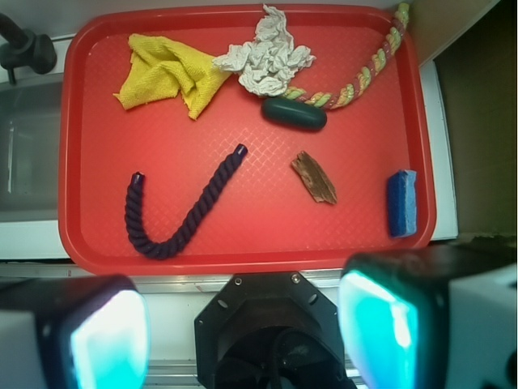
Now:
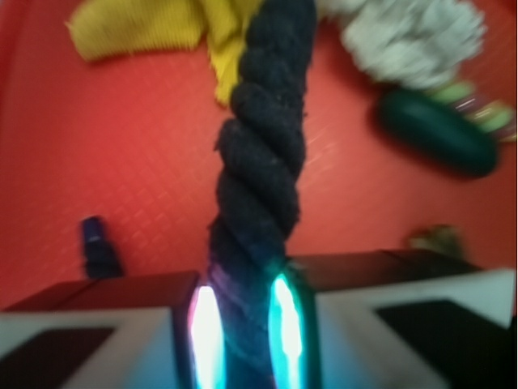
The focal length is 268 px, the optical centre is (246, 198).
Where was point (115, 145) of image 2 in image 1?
[145, 147]
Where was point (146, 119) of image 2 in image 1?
[158, 132]
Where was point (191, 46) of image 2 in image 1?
[174, 96]
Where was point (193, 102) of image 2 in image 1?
[179, 121]
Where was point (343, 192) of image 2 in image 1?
[256, 149]
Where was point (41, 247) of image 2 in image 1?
[113, 204]
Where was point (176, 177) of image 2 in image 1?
[177, 156]
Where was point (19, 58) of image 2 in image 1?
[85, 112]
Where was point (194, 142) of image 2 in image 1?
[183, 139]
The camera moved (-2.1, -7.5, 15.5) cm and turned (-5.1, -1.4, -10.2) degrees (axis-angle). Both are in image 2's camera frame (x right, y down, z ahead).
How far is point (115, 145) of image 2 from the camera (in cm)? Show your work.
In image 1: (145, 147)
Lens distortion: small
Corrected for the turn = (145, 147) rotated by (5.1, 1.4, 10.2) degrees = (163, 106)
Disparity in x = 163 − 115 = 48 px
Pixels from centre = 163 − 246 = -83 px
Depth = (focal length × move right − pixels from centre × move ahead) ÷ disparity = (268 × (-2.1) − (-83) × 15.5) ÷ 48 = (-562.8 − (-1286.5)) ÷ 48 = 723.7 ÷ 48 = 15.1 cm
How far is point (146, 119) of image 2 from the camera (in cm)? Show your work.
In image 1: (158, 132)
Lens distortion: small
Corrected for the turn = (158, 132) rotated by (5.1, 1.4, 10.2) degrees = (178, 92)
Disparity in x = 178 − 146 = 32 px
Pixels from centre = 178 − 246 = -68 px
Depth = (focal length × move right − pixels from centre × move ahead) ÷ disparity = (268 × (-2.1) − (-68) × 15.5) ÷ 32 = (-562.8 − (-1054)) ÷ 32 = 491.2 ÷ 32 = 15.3 cm
